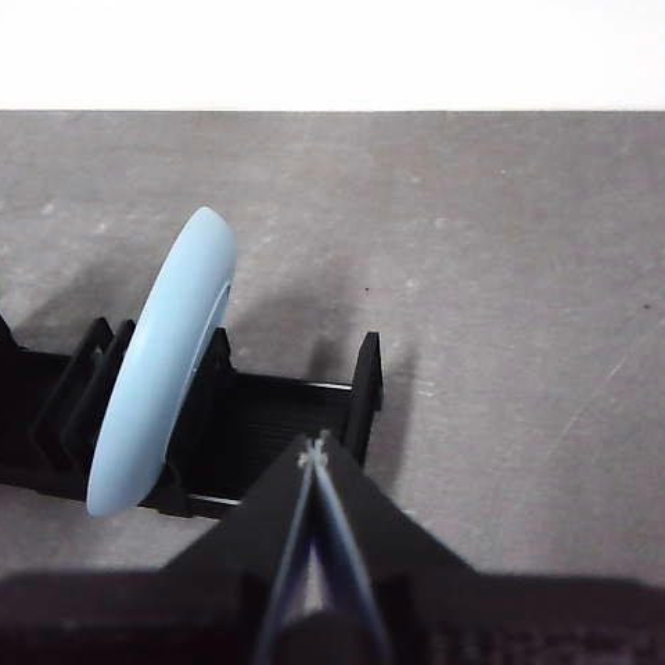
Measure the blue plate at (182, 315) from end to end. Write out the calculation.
True size ≈ 17.7 cm
Edge pixels: (103, 514), (220, 218)
Size in pixels = sqrt((220 - 103)^2 + (514 - 218)^2) = 318 px
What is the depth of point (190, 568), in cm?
7.9
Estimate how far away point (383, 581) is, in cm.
7.4
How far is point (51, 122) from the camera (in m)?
0.807
